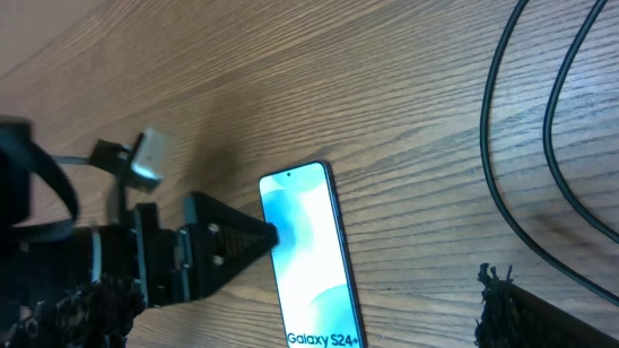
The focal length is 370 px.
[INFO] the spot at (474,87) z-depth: 9.5 inches
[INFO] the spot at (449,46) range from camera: 9.9 inches
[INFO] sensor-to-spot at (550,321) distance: 2.8 inches
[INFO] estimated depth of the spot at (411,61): 10.4 inches
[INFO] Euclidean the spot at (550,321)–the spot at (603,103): 7.6 inches
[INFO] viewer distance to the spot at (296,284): 12.5 inches
